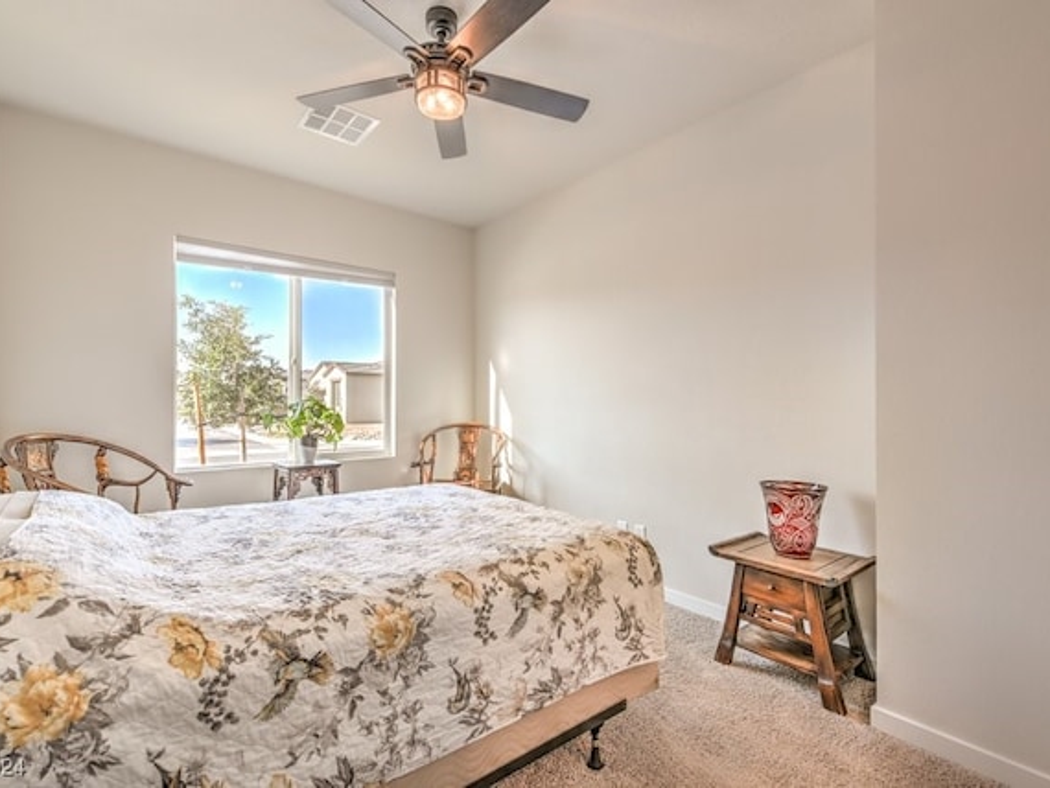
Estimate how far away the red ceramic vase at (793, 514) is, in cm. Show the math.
Opposite edges: (794, 480), (794, 558)
Real size ≈ 32.4 cm
Size in pixels = 558 − 480 = 78 px
Focal length ≈ 530 px
Distance from the camera = focal length × real size / size in pixels = 530 × 32.4 / 78 = 220.2 cm
